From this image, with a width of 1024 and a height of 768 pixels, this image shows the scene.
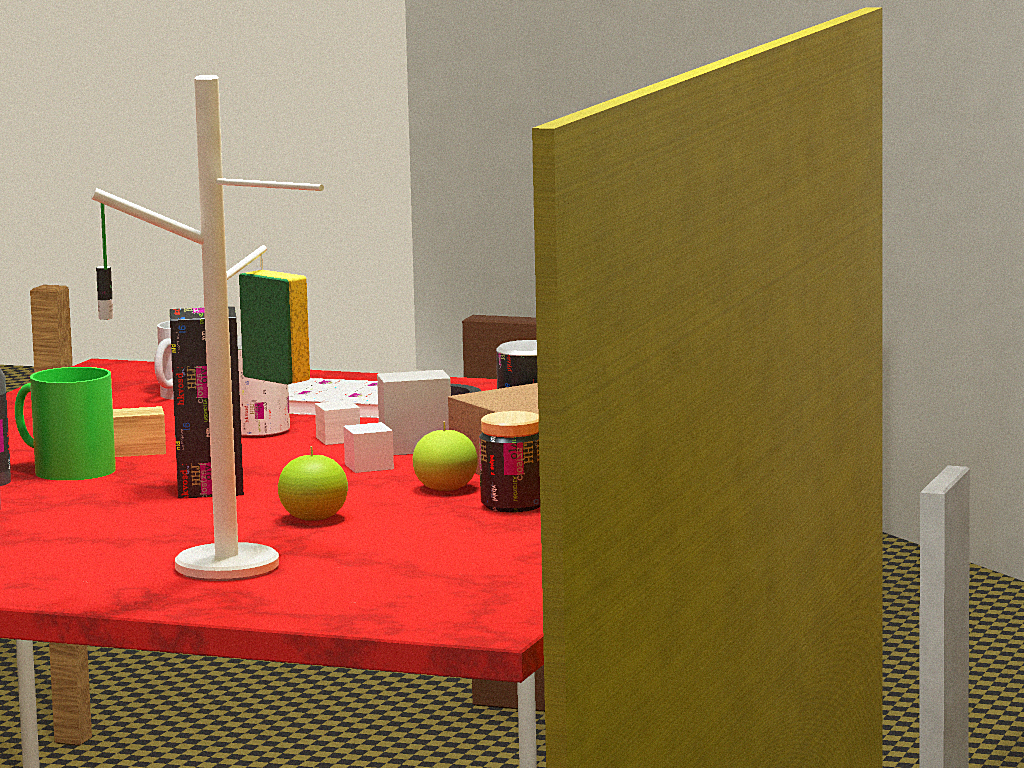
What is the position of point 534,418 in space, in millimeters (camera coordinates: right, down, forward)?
(23, 36, 3370)

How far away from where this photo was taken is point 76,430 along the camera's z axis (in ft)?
11.65

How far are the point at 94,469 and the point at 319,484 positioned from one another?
14.21 inches

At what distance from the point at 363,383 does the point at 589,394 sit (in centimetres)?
112.0

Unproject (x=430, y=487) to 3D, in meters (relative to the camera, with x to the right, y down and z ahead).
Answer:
(-0.087, 0.111, 3.459)

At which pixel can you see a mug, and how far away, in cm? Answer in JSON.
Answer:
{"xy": [69, 423], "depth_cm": 354.8}

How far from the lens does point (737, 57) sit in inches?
129.25

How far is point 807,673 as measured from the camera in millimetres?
3625

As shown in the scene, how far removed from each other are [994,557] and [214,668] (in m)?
1.67

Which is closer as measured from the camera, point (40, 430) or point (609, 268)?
point (609, 268)

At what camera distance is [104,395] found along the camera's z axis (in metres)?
3.56

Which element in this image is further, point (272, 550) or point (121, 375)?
point (121, 375)

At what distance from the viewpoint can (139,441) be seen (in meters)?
3.67

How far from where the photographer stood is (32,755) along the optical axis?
17.906ft

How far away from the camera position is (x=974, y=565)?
264.75 inches

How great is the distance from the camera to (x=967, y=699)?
205.58 inches

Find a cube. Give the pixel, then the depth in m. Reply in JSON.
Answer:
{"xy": [368, 447], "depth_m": 3.562}

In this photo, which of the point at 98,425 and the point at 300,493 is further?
the point at 98,425

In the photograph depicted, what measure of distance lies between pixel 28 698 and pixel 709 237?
2555 millimetres
